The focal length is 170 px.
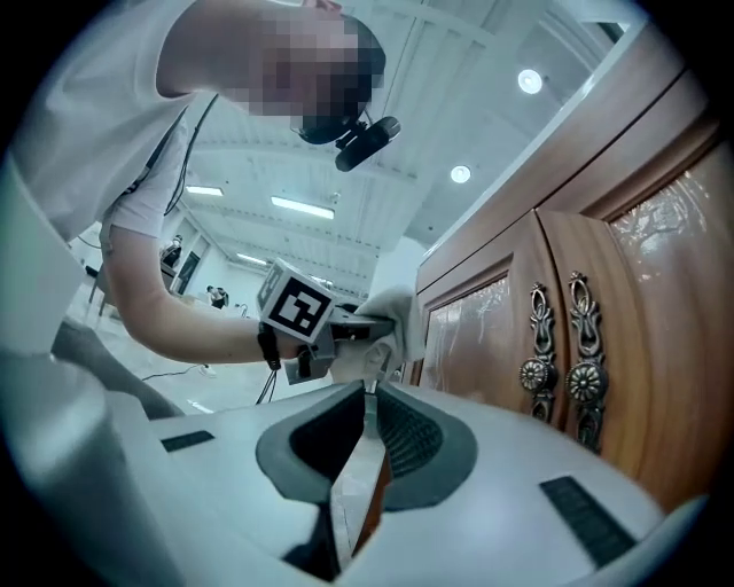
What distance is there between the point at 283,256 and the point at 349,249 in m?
2.69

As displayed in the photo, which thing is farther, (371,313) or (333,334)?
(371,313)

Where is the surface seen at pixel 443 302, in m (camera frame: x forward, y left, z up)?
(0.268, -0.120, -0.016)

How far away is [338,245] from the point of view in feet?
13.34

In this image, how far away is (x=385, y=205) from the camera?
2.91 meters

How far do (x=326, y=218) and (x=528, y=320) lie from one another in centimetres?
390.0

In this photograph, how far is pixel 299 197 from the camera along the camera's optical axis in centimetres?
303.6

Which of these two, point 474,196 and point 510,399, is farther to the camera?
point 474,196

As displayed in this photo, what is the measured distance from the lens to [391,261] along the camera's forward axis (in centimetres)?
390.2

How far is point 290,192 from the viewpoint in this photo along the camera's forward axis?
115.14 inches

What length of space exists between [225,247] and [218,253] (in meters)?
0.49

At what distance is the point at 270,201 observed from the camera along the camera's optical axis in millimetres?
3219

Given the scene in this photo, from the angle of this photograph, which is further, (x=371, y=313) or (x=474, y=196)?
(x=474, y=196)

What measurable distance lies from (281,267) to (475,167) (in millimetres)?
5863

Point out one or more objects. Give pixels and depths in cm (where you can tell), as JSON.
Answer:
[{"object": "door handles", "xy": [586, 382]}, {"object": "cloth", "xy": [397, 313], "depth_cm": 27.1}]

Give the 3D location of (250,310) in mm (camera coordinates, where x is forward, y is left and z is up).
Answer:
(5759, 4498, -678)

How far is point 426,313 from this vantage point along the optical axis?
319 millimetres

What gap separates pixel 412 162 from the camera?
6.749 ft
